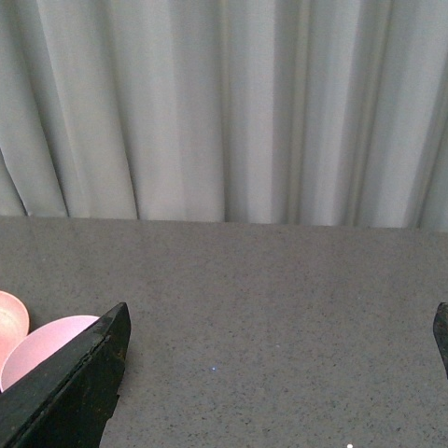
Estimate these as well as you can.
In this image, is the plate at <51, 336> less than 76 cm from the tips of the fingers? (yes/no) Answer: yes
